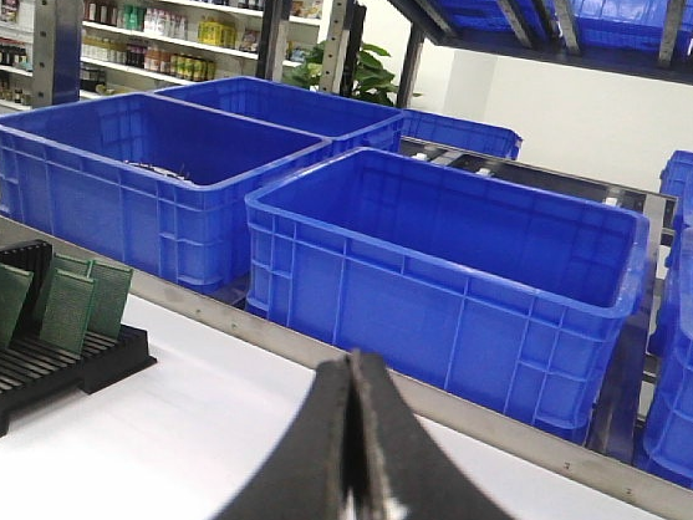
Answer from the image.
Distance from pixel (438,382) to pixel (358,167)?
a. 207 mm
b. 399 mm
b
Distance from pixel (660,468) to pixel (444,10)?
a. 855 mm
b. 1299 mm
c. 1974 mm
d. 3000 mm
c
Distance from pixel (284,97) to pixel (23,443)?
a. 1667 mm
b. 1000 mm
b
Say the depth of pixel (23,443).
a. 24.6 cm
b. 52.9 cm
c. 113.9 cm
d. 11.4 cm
b
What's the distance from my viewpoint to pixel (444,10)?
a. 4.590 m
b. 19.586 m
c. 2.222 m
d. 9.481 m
c
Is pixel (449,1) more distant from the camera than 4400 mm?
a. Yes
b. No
b
